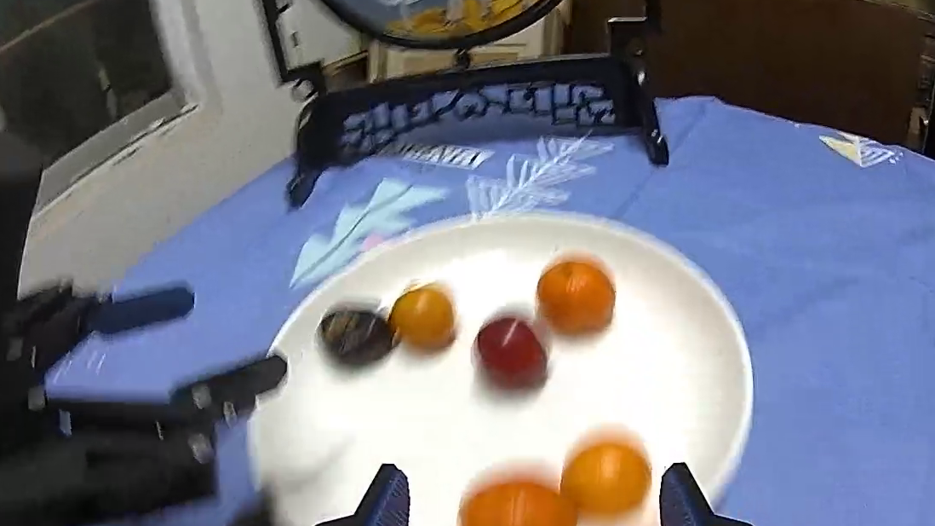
(1) If a sorter got both items wrong, which would it have put in the 'large' bin: the dark red tomato at (512, 350) or the plate at (668, 373)?
A. the plate
B. the dark red tomato
Solution: B.
(2) If the arm's fingers were set just wide enough for the orange fruit at (573, 289), would they be too wide for the plate at (668, 373)?
A. no
B. yes
Solution: A.
(3) Sorting the image centre and the plate at (668, 373) by x ascending, which comes first, the centre or the object?
A. the centre
B. the object
Solution: A.
